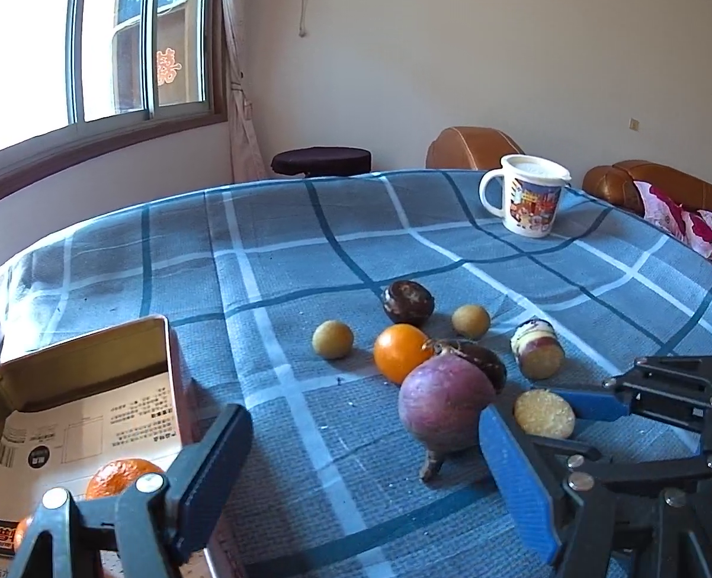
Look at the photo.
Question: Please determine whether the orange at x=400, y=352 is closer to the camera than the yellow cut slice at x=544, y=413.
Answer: no

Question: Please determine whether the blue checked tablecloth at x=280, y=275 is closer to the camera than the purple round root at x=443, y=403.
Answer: no

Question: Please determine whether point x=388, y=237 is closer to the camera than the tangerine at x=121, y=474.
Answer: no

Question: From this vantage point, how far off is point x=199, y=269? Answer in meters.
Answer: 0.345 m

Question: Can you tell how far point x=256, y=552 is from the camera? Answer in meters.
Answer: 0.124 m

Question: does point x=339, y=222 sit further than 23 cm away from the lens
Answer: yes

